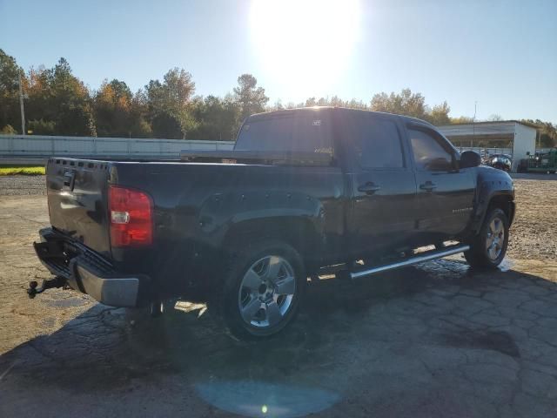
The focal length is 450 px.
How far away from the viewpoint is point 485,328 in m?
4.22

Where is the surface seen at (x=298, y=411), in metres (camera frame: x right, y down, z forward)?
(0.13, 1.29, 2.86)

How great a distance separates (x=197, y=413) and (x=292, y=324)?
1.53 meters

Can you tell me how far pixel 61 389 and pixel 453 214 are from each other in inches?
182

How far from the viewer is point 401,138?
199 inches

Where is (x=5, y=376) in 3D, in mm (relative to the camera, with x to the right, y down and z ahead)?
(-1961, 1204, 3223)

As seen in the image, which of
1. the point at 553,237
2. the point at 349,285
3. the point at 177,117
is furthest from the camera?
the point at 177,117

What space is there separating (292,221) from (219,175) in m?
0.84

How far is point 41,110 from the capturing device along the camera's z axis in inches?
2339

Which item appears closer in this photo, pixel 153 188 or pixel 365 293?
pixel 153 188

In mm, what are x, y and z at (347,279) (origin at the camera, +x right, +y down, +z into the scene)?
(675, 684, 4375)

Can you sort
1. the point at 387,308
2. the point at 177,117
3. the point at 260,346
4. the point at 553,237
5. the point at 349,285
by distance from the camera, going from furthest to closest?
the point at 177,117 → the point at 553,237 → the point at 349,285 → the point at 387,308 → the point at 260,346

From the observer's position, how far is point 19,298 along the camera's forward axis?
190 inches

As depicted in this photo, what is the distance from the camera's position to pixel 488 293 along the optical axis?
17.4 ft

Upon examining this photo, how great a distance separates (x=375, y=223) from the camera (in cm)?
453

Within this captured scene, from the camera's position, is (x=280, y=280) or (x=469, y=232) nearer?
(x=280, y=280)

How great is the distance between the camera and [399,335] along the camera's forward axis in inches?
160

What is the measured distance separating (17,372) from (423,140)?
466cm

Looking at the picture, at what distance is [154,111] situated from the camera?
68.4 meters

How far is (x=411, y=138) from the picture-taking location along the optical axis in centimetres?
517

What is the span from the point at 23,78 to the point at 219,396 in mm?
73143

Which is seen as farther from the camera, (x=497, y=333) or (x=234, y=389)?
(x=497, y=333)

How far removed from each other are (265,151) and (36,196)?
37.5 ft
